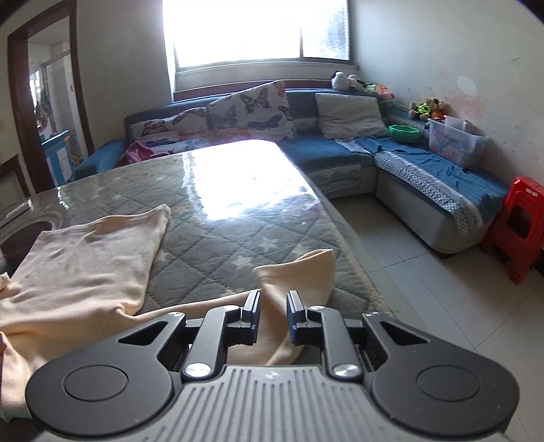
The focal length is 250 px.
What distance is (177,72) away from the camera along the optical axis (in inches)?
79.03

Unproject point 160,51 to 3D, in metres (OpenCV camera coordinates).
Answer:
(-0.875, -1.443, 1.423)

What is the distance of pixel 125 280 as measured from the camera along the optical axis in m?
0.23

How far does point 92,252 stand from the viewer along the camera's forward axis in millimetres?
275

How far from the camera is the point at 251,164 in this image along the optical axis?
0.49 metres

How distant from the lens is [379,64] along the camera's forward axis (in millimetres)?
2001

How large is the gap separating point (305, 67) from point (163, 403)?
293.4 cm

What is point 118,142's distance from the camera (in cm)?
145.7

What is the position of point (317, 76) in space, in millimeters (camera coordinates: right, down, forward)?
(492, -1762, 2345)

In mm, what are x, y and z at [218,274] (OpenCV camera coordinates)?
(-54, 39, 247)

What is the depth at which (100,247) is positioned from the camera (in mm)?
283

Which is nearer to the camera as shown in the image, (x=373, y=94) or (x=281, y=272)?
(x=281, y=272)

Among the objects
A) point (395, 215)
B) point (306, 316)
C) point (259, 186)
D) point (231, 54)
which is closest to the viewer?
point (306, 316)

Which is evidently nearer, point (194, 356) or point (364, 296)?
point (194, 356)

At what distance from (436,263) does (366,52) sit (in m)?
2.38

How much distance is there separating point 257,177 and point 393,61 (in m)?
2.40

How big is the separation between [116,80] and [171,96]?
0.51 meters

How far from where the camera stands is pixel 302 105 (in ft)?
5.99

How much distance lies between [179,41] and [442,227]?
2822mm

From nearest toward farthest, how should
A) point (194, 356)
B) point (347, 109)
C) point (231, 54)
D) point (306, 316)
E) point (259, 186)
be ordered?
point (194, 356)
point (306, 316)
point (259, 186)
point (347, 109)
point (231, 54)

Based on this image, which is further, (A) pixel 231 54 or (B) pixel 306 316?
(A) pixel 231 54

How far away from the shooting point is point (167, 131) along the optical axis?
1.58 m

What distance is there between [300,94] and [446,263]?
1.62 metres
